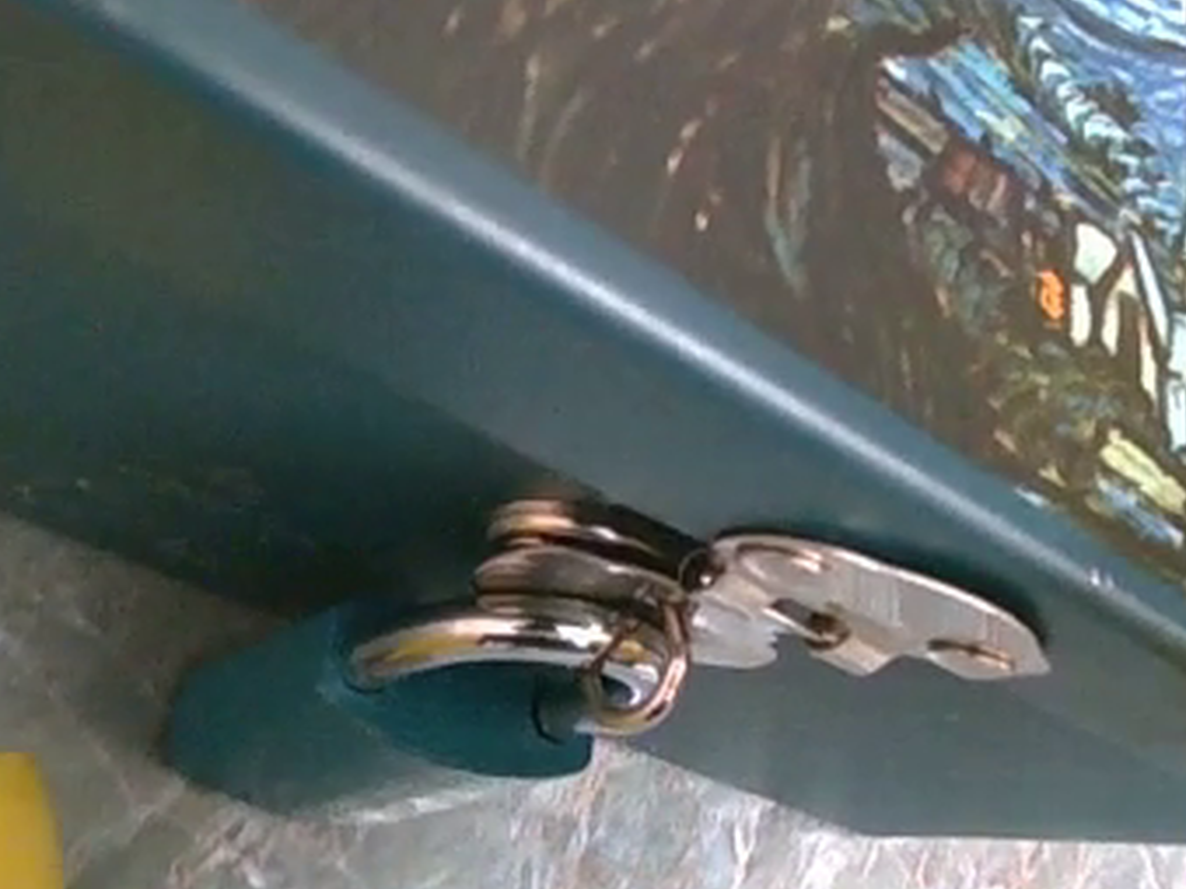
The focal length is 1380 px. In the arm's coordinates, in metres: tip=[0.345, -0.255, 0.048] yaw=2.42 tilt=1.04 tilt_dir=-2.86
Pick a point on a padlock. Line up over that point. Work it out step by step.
Padlock: at (379, 715)
Spot straight below the gripper: (347, 820)
Offset right in the picture ≈ -0.016 m, after correcting for the viewing angle (in raw pixels, the point is right of the landing spot)
Offset up in the picture ≈ 0.006 m
Picture right, in the arm's axes = (cos(yaw), sin(yaw)) = (cos(2.42), sin(2.42)) = (-0.751, 0.661)
Picture up, in the arm's axes = (-sin(yaw), cos(yaw)) = (-0.661, -0.751)
Move = offset right · picture right + offset up · picture up = -0.016 · (-0.751, 0.661) + 0.006 · (-0.661, -0.751) = (0.008, -0.015) m
Goal = tip + move = (0.345, -0.255) + (0.008, -0.015) = (0.353, -0.270) m
Length of the move = √(0.008² + (-0.015)²) = 0.017 m
Lined up already (within 0.02 m)? 0.017 < 0.02, so yes
